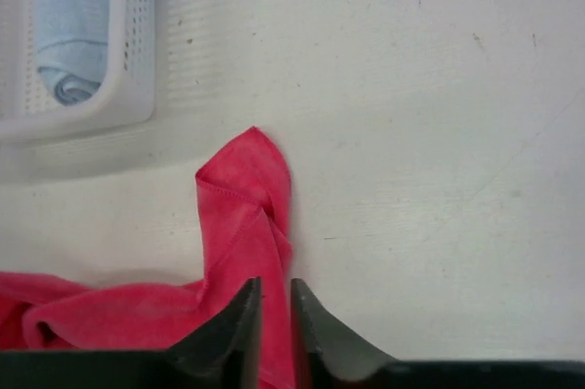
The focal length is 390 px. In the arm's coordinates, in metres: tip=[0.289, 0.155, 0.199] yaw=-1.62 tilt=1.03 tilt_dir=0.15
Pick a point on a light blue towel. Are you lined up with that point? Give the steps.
Light blue towel: at (69, 26)
Spot straight below the gripper: (345, 289)
Gap right in the picture ≈ -0.228 m
Gap up in the picture ≈ 0.230 m
Picture right, in the arm's axes = (cos(yaw), sin(yaw)) = (cos(-1.62), sin(-1.62)) = (-0.049, -0.999)
Picture up, in the arm's axes = (-sin(yaw), cos(yaw)) = (0.999, -0.049)
Move = gap right * picture right + gap up * picture up = -0.228 * (-0.049, -0.999) + 0.230 * (0.999, -0.049) = (0.241, 0.217) m
Target = tip + move = (0.289, 0.155) + (0.241, 0.217) = (0.530, 0.372) m
Distance to move = sqrt(0.241^2 + 0.217^2) = 0.324 m
Lined up (within 0.02 m)? 0.324 >= 0.02, so no
